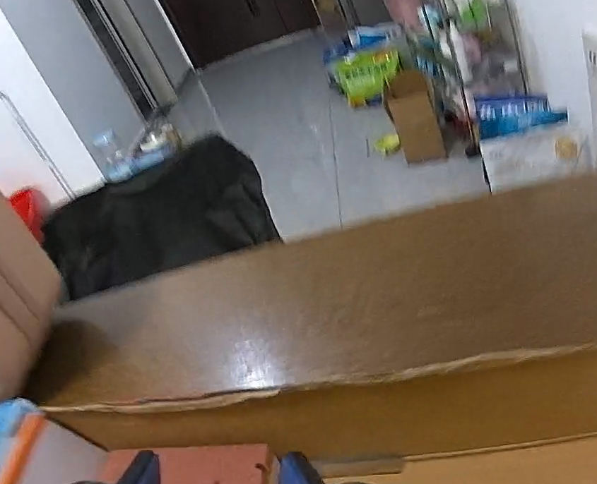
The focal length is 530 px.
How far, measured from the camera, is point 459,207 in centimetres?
40.0

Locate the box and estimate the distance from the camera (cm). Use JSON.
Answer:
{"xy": [363, 417], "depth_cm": 22.7}

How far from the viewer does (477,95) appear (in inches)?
69.31

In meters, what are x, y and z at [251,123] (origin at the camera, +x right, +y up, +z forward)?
(-0.252, 0.676, 2.936)

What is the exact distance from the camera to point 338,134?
2.428 metres

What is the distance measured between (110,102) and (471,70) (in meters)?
2.087

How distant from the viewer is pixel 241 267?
1.409ft

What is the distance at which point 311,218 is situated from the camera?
1940mm

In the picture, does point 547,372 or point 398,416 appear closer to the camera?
point 547,372

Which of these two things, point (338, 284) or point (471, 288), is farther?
point (338, 284)

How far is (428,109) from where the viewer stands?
1.834 metres

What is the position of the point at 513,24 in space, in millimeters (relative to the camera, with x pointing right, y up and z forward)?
(750, 773, 1602)

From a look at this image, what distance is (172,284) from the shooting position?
17.58 inches

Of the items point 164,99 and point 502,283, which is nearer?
point 502,283

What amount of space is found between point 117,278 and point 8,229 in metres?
0.675

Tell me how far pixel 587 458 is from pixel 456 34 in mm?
1705

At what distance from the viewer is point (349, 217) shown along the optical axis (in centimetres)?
185.3

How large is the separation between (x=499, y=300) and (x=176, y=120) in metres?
3.463
